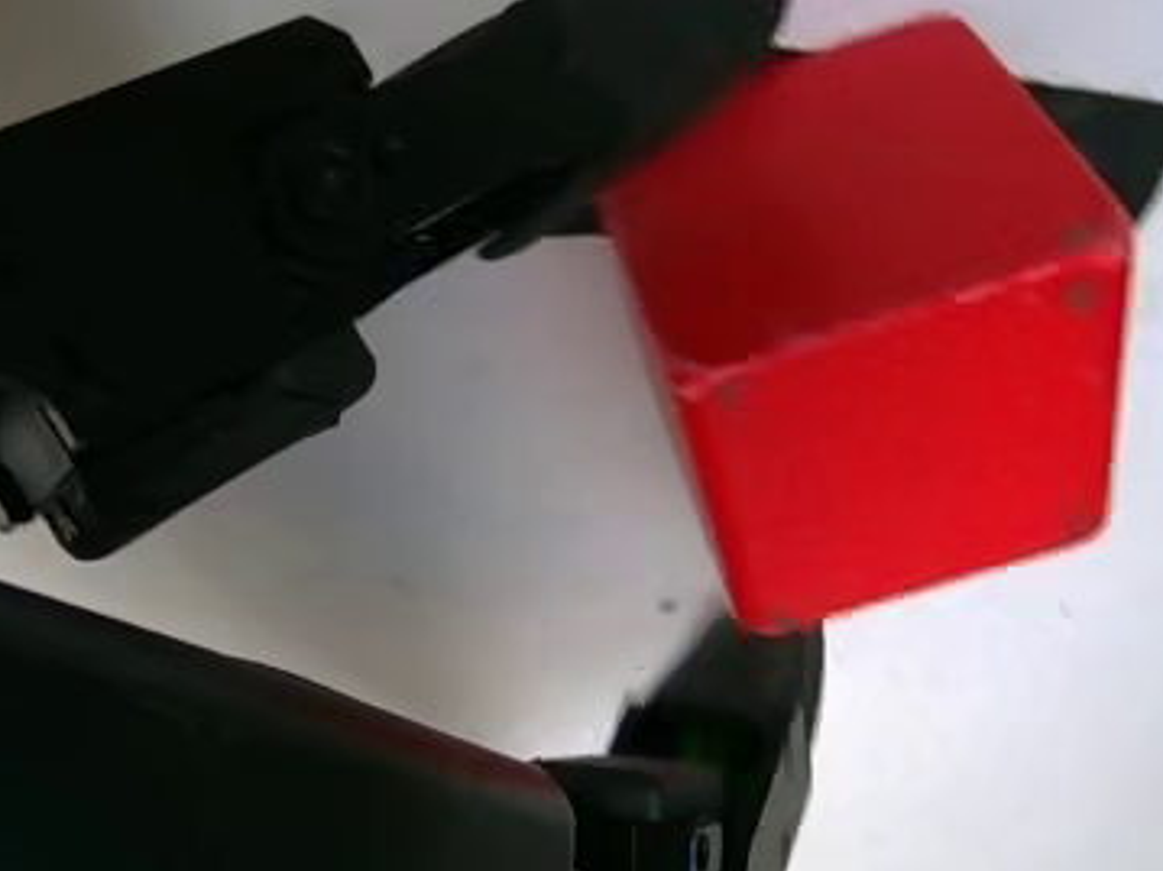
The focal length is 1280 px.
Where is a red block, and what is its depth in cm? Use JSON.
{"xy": [873, 254], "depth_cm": 12.8}
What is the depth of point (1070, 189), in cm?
12.5
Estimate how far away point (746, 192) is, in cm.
14.0
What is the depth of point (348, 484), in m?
0.201
